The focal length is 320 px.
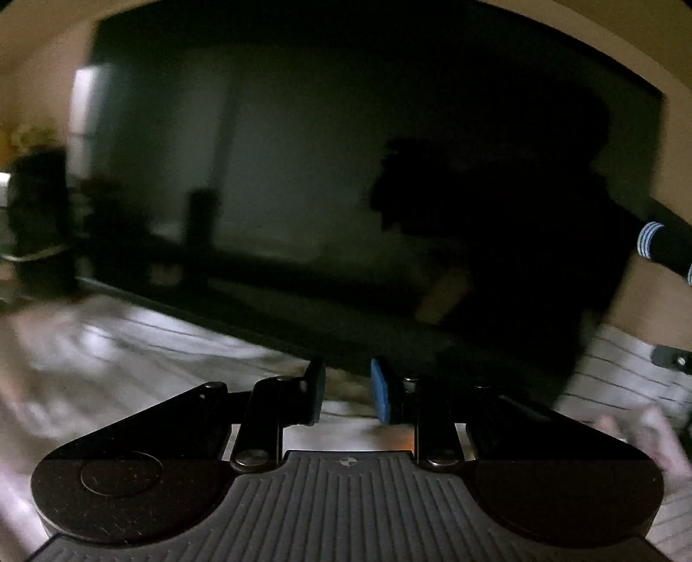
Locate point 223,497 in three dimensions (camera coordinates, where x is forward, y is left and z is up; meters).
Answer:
(0.045, 0.023, -0.040)

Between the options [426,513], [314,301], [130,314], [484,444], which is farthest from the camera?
[130,314]

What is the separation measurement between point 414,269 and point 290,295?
12.8cm

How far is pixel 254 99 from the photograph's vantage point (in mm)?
260

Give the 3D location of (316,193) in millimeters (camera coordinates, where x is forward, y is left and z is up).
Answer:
(281, 30, 77)

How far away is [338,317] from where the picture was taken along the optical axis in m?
0.327

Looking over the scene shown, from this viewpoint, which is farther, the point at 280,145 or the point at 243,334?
the point at 243,334

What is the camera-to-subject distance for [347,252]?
29.6 cm

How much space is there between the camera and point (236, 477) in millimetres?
52

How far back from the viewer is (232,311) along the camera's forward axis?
0.350 meters

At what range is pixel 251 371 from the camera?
401 mm

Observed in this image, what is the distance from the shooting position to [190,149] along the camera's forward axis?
28.8 centimetres

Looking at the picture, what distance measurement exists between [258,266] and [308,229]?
6.8 centimetres

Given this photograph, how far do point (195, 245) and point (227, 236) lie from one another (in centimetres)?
4.5

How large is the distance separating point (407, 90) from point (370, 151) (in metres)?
0.064

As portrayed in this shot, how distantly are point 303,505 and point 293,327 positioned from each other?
303 millimetres

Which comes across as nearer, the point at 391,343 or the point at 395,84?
the point at 395,84

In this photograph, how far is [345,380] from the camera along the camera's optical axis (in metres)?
0.419

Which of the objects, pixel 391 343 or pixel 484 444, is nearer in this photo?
pixel 484 444

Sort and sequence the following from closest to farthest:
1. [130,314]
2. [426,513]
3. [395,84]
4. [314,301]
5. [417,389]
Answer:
1. [426,513]
2. [417,389]
3. [395,84]
4. [314,301]
5. [130,314]

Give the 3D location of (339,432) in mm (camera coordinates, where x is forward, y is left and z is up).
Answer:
(350, 12, -181)

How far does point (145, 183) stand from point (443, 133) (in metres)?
0.326

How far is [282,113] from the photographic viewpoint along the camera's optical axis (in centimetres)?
26.0
